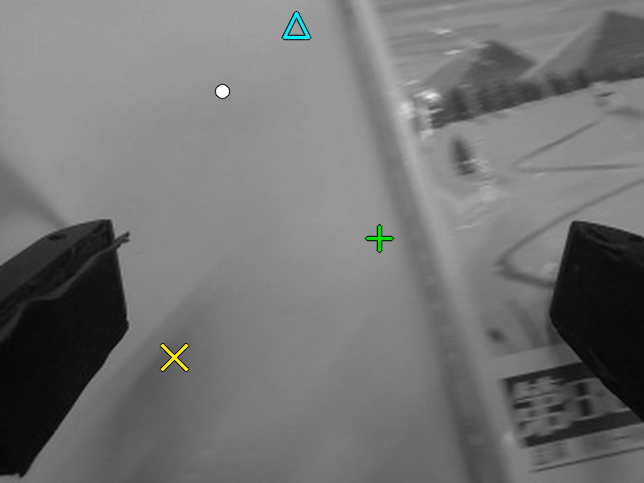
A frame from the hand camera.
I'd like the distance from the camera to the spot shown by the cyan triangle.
~154 millimetres.

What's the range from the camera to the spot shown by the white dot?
~144 millimetres.

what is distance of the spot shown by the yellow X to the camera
~114 millimetres.

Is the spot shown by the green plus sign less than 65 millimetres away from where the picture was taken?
Nope.

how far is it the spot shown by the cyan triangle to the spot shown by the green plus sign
~85 millimetres.

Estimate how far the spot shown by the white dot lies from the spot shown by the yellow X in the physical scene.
~86 millimetres.

